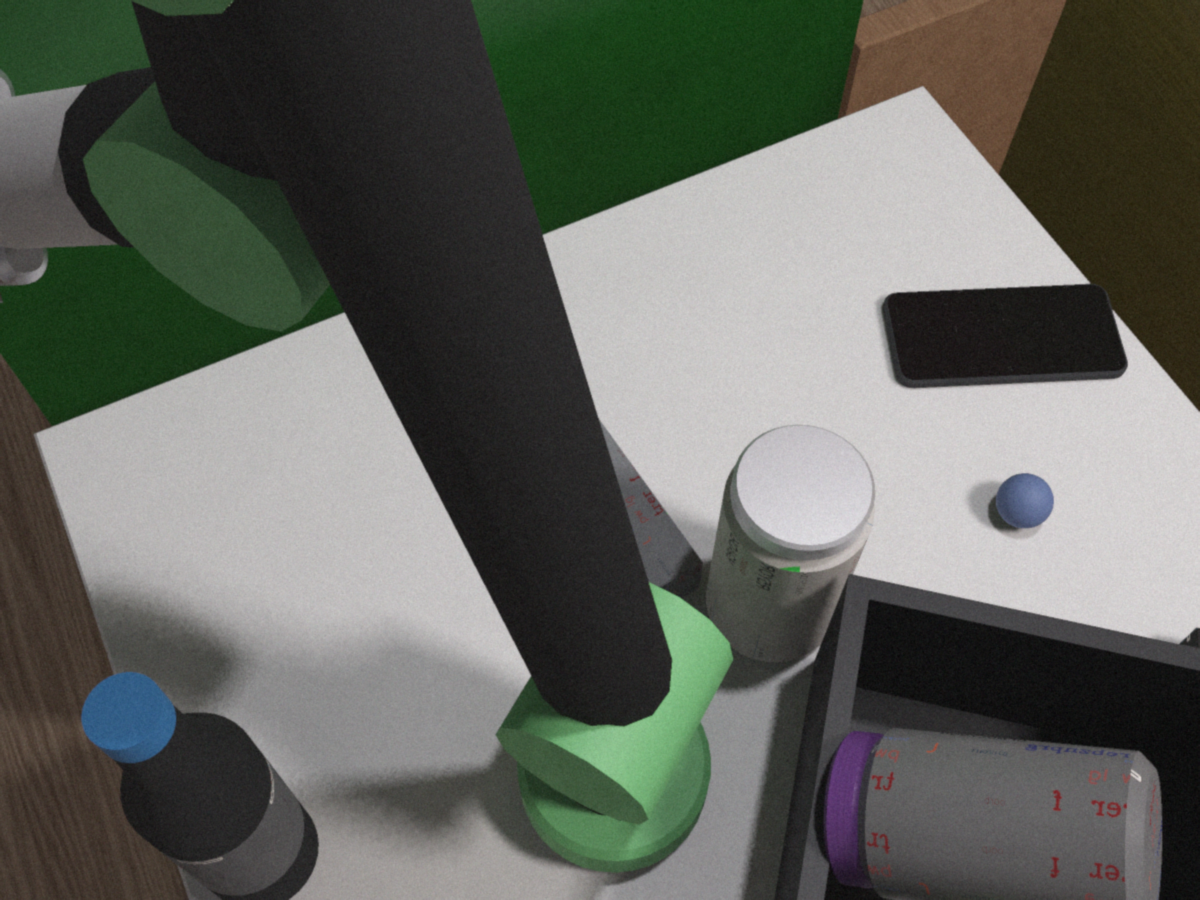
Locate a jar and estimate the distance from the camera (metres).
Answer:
(992, 818), 0.531 metres

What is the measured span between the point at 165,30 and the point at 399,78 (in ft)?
0.209

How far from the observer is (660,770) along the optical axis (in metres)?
0.561

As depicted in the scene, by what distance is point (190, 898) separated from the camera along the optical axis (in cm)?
68.0

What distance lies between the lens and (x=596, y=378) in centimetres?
83.7

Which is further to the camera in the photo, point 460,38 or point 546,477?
point 546,477

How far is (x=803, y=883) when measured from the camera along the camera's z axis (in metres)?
0.567

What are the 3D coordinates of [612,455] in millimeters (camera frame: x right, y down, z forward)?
(7, 3, 766)

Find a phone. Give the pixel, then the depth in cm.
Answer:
[1003, 336], 84.2 cm

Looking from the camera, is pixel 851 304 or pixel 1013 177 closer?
pixel 851 304

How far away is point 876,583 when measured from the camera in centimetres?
63.6

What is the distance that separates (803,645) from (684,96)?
18.63 inches

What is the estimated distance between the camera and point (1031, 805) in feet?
1.726

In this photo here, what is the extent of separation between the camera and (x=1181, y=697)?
644 millimetres

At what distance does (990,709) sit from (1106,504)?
0.533 ft

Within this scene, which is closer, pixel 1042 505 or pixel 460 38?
pixel 460 38

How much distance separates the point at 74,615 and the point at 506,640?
46.86 inches

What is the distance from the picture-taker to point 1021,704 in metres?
0.698

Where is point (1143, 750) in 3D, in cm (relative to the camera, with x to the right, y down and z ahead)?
(29.5, 16.3, 71.3)
